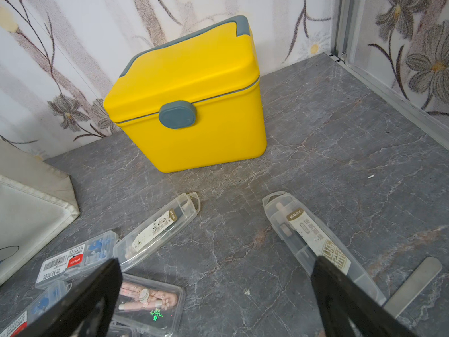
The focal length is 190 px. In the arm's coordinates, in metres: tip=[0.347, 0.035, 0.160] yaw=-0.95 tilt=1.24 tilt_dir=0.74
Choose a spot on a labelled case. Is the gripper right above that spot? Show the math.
Labelled case: at (299, 227)
Going straight down, the gripper lands at: (261, 315)
Offset right in the image ≈ 0.057 m
Offset up in the image ≈ 0.071 m
Image right, in the arm's axes = (cos(yaw), sin(yaw)) = (cos(-0.95), sin(-0.95)) = (0.582, -0.813)
Image up, in the arm's axes = (-sin(yaw), cos(yaw)) = (0.813, 0.582)
Move = offset right × image right + offset up × image up = 0.057 × (0.582, -0.813) + 0.071 × (0.813, 0.582) = (0.091, -0.005) m
New position = tip + move = (0.347, 0.035) + (0.091, -0.005) = (0.438, 0.030) m
Distance to move = √(0.091² + (-0.005)²) = 0.091 m
Lined up (within 0.02 m)? 0.091 ≥ 0.02, so no
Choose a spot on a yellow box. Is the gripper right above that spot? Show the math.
Yellow box: at (183, 101)
Going straight down, the gripper lands at: (261, 315)
Offset right in the image ≈ -0.040 m
Offset up in the image ≈ 0.179 m
Image right, in the arm's axes = (cos(yaw), sin(yaw)) = (cos(-0.95), sin(-0.95)) = (0.582, -0.813)
Image up, in the arm's axes = (-sin(yaw), cos(yaw)) = (0.813, 0.582)
Move = offset right × image right + offset up × image up = -0.040 × (0.582, -0.813) + 0.179 × (0.813, 0.582) = (0.122, 0.137) m
New position = tip + move = (0.347, 0.035) + (0.122, 0.137) = (0.469, 0.172) m
Distance to move = √(0.122² + 0.137²) = 0.183 m
Lined up (within 0.02 m)? 0.183 ≥ 0.02, so no
